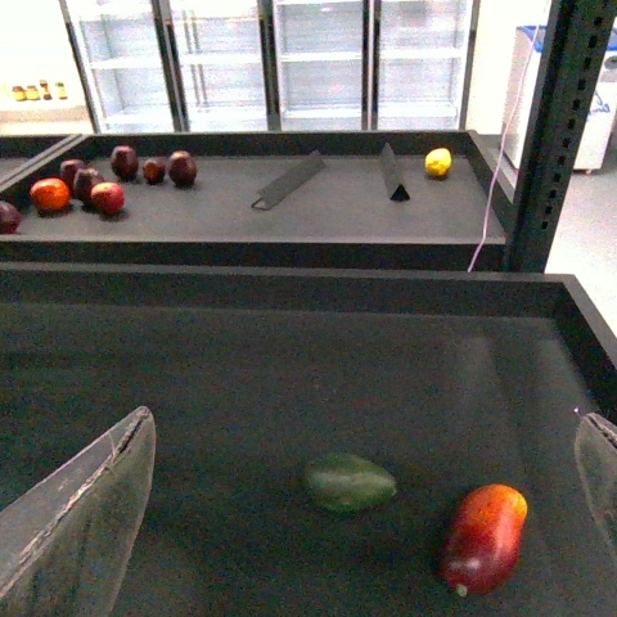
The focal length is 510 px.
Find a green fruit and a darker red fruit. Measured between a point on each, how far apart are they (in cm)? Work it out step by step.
Green fruit: at (350, 483), depth ≈ 51.6 cm
Darker red fruit: at (483, 536), depth ≈ 45.9 cm
Gap in the image plane ≈ 12.1 cm
Depth gap = 51.6 - 45.9 = 5.7 cm
Straight-line distance = √(gap in the image plane² + depth gap²) = √(12.1² + 5.7²) = 13.4 cm
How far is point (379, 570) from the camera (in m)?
0.472
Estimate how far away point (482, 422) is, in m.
0.642
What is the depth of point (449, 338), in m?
0.786
